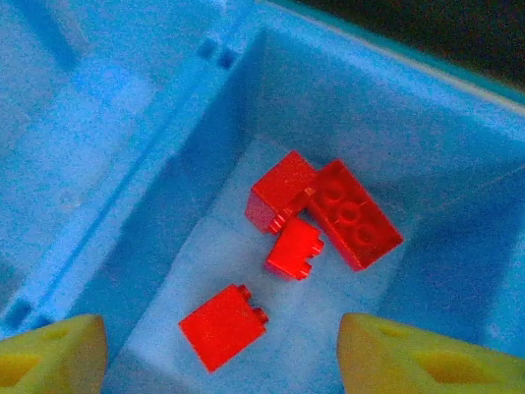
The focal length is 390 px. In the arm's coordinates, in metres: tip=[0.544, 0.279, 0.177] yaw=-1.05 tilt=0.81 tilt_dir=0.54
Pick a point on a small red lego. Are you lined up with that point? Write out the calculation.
Small red lego: at (342, 206)
Where the gripper would land if lowered vertically: (226, 331)
Gap right in the image ~ 0.072 m
Gap up in the image ~ 0.072 m
Image right, in the arm's axes = (cos(yaw), sin(yaw)) = (cos(-1.05), sin(-1.05)) = (0.498, -0.867)
Image up, in the arm's axes = (-sin(yaw), cos(yaw)) = (0.867, 0.498)
Move = gap right * image right + gap up * image up = 0.072 * (0.498, -0.867) + 0.072 * (0.867, 0.498) = (0.098, -0.027) m
Target = tip + move = (0.544, 0.279) + (0.098, -0.027) = (0.642, 0.252) m
Length of the move = sqrt(0.098**2 + (-0.027)**2) = 0.102 m
Lined up (within 0.02 m)? 0.102 >= 0.02, so no
